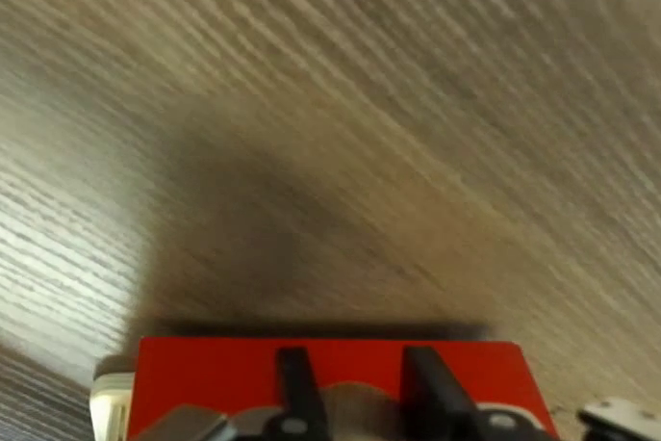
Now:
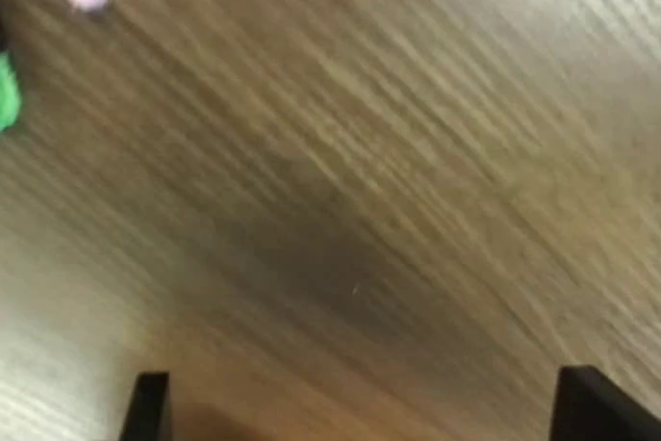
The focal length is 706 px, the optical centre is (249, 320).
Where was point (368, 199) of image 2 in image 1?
out of view
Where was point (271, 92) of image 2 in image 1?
out of view
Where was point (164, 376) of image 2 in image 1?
on the gripper
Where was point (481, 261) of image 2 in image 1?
out of view
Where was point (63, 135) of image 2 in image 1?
out of view
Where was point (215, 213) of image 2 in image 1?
out of view
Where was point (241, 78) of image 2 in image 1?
out of view
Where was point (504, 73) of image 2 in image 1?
out of view
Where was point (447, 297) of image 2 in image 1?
out of view
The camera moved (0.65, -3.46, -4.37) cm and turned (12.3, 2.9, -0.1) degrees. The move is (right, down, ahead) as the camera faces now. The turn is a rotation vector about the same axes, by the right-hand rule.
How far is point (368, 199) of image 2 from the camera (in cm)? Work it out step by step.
Same point in image 1: out of view, so can't triangulate
Depth ≈ 19.7 cm
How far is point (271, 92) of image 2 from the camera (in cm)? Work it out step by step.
Same point in image 1: out of view, so can't triangulate
Depth ≈ 18.1 cm
